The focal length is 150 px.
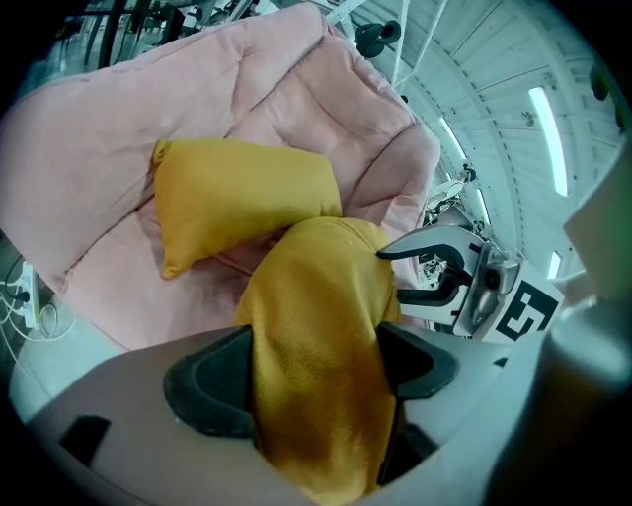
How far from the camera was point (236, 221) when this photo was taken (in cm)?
17.5

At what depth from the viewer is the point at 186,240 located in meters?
0.144

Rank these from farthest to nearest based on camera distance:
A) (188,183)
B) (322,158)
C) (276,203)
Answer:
(322,158) → (276,203) → (188,183)

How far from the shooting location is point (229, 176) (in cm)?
15.7

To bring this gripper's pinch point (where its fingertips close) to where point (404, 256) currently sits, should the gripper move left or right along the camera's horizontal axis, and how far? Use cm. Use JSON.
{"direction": "right", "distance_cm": 8.0}

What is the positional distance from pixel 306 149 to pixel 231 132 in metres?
0.188

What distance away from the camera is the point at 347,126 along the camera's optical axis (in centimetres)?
34.4

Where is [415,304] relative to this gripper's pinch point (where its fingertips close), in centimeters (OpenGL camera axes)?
(9.5, -0.3, -2.8)

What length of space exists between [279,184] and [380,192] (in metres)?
0.288

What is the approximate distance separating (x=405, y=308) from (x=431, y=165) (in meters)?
0.456

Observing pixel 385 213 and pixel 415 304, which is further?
pixel 385 213

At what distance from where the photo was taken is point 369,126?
33.9 cm

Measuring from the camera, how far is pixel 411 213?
0.337 meters

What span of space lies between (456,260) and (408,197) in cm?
28.5

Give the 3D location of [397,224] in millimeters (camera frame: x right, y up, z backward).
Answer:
(184, 64, -323)

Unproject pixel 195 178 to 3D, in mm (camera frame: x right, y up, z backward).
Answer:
(-141, 84, -131)

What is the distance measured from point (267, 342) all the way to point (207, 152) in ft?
0.703

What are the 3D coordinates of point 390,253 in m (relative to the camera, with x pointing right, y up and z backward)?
(0.073, -0.001, -0.143)

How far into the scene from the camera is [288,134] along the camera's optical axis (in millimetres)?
318

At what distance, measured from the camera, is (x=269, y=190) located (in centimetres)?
19.7

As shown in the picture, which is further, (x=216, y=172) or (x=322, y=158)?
(x=322, y=158)

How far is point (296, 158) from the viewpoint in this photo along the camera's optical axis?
0.794 ft

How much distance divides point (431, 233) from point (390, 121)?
433 mm

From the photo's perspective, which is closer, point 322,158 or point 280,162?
point 280,162

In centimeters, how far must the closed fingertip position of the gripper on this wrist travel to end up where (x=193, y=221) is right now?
17.9

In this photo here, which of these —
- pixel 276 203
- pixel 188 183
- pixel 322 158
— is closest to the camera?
pixel 188 183
